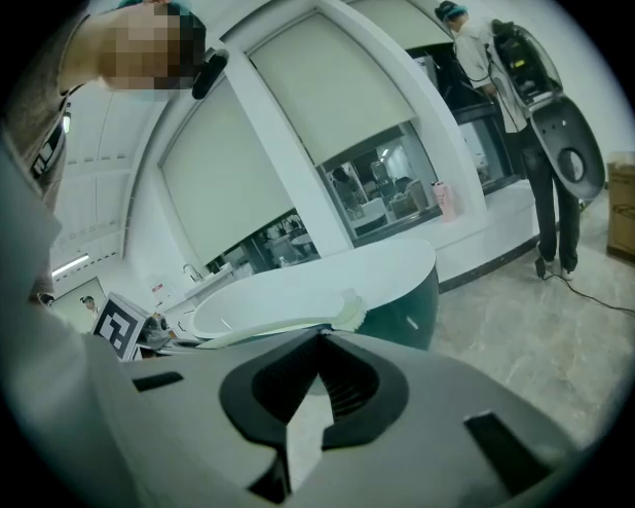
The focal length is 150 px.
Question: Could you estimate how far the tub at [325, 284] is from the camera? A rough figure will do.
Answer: About 0.98 m

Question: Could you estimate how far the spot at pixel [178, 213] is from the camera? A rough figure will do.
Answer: About 1.53 m

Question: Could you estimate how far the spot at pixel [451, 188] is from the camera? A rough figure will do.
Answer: About 0.80 m

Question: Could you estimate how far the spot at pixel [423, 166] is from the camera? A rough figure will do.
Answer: About 0.97 m

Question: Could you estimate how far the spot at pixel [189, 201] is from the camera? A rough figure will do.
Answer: About 1.40 m

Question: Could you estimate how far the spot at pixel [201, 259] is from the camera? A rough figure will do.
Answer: About 1.64 m

